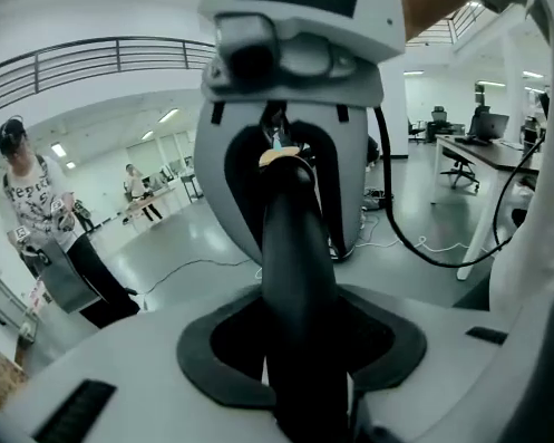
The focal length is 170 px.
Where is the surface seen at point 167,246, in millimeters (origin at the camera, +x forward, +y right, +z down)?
(2078, -1444, 346)

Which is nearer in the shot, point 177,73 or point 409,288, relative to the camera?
point 409,288

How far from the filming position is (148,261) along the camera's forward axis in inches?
72.79

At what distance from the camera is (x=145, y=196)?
9.840 feet

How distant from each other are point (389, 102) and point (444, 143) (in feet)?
8.11

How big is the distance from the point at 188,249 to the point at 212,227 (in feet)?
1.52

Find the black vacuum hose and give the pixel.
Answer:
[292, 243]

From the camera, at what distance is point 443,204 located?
1.35 metres

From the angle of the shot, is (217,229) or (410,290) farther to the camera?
(217,229)

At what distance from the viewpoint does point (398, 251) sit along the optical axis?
1102 mm

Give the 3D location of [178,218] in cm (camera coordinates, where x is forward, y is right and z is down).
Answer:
(288.0, -177.1, -3.2)

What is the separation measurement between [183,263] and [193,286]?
1.356ft

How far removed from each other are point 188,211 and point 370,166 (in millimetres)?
3581

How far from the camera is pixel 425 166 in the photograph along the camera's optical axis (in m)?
2.31

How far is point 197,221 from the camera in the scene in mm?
2514

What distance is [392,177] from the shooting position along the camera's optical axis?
2.23m

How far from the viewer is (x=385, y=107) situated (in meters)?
2.66

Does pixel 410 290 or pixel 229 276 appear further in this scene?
pixel 229 276
